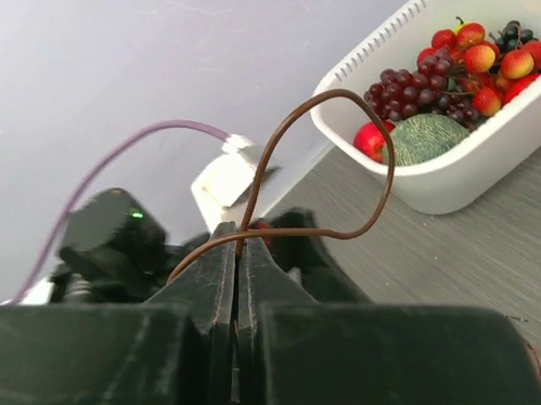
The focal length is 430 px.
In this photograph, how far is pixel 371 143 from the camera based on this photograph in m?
0.643

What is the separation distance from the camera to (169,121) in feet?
2.231

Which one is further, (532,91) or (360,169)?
(360,169)

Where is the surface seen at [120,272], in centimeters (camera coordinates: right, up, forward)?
(-10.6, -5.0, 29.7)

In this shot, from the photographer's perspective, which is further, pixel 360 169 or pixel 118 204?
pixel 360 169

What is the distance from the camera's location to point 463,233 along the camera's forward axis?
1.901ft

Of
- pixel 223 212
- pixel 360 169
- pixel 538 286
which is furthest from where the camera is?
pixel 360 169

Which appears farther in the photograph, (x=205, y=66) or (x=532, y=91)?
(x=205, y=66)

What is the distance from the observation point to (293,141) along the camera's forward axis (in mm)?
816

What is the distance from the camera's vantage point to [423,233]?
2.003 feet

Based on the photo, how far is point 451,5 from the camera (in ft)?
2.154

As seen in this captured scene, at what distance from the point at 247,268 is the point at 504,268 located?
20.39 inches

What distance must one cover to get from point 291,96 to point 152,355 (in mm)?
766

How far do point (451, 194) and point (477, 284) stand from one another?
0.373ft

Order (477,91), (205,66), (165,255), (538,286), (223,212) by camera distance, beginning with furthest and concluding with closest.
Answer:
(205,66)
(477,91)
(538,286)
(165,255)
(223,212)

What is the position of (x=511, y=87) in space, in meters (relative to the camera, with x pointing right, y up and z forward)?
(0.326, 0.157, 0.586)

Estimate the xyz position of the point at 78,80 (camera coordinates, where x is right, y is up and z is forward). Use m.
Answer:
(-0.277, 0.176, 0.588)

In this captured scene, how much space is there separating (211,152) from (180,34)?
210 mm

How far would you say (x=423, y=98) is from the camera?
22.87 inches

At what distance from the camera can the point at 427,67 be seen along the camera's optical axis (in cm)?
58.2

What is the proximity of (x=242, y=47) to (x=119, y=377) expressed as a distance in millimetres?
703

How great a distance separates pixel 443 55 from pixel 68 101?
0.537 metres

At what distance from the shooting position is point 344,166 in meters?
0.756
